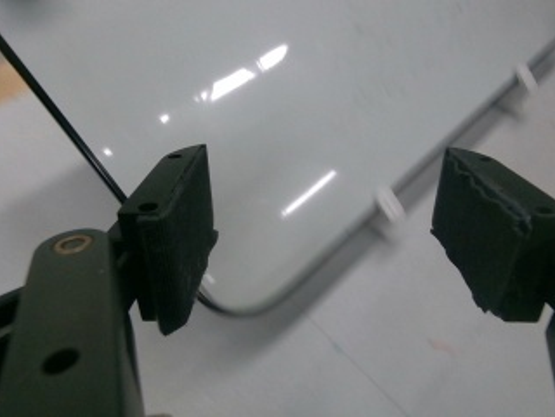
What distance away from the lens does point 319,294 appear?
222mm

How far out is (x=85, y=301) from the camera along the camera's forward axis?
64 millimetres

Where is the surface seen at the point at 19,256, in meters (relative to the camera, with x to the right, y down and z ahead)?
(-0.163, 0.030, 0.249)

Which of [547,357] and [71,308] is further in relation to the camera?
[547,357]

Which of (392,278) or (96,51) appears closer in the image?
(96,51)

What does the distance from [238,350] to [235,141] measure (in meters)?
0.111

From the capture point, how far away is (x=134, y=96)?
0.169m

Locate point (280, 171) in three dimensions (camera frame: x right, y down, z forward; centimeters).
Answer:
(0.2, -1.9, 19.5)

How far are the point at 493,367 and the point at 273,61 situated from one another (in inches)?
7.83

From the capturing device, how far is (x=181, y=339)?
0.212 meters

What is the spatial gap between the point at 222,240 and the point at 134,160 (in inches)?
2.08

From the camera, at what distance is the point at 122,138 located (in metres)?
0.166

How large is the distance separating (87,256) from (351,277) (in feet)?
0.577

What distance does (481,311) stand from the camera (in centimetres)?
20.9

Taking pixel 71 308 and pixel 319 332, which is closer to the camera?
pixel 71 308

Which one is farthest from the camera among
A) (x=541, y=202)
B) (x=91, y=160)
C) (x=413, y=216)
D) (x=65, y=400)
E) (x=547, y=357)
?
(x=413, y=216)

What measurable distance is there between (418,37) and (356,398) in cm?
22.0

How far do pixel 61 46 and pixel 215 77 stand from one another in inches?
2.51

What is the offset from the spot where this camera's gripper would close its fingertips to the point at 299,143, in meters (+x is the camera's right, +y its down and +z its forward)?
(0.000, -0.030, 0.092)

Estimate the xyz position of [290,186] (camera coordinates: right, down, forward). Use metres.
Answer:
(0.007, -0.011, 0.196)

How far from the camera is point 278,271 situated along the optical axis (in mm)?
191

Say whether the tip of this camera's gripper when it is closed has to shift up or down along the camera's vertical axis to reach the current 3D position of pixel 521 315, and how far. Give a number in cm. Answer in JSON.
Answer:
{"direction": "down", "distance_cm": 2.9}

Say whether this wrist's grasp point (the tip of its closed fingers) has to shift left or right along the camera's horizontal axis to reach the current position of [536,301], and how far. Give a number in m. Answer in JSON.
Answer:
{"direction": "right", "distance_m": 0.046}

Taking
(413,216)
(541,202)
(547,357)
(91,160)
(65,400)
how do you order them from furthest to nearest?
(413,216) > (547,357) > (91,160) > (541,202) > (65,400)

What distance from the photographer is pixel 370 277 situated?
0.741 ft

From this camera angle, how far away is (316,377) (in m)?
0.195

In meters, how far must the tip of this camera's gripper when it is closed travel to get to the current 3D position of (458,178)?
0.038
